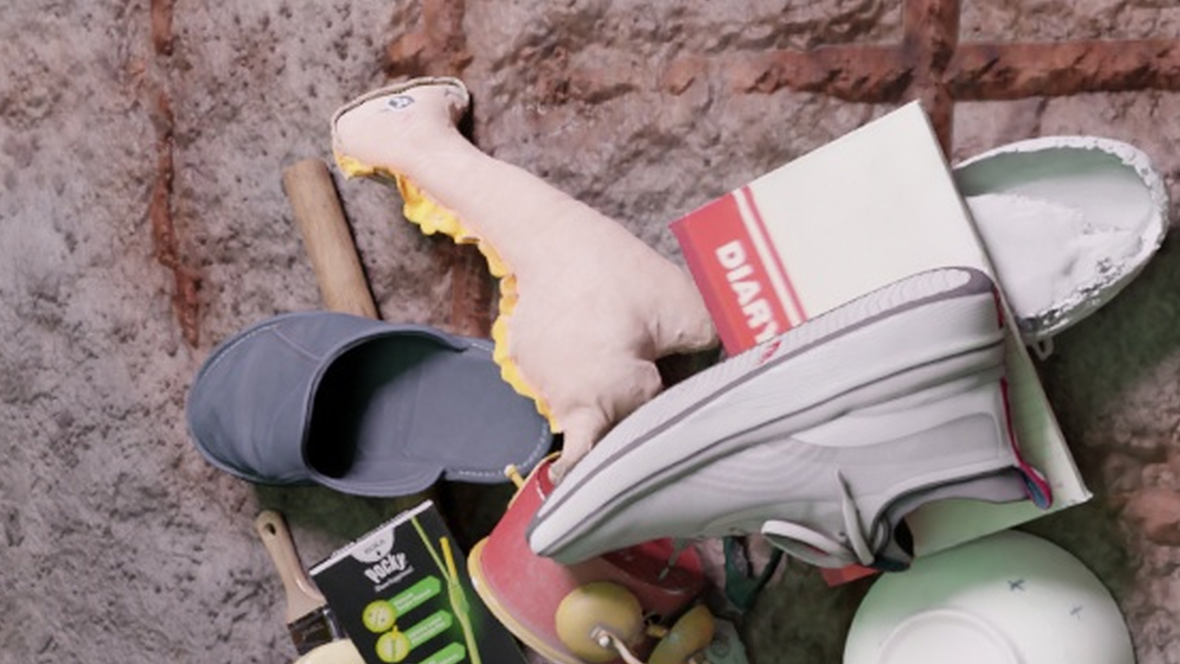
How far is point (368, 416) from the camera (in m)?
1.100
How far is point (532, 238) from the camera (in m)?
1.058
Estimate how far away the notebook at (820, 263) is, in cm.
98.0
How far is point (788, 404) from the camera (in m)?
0.914
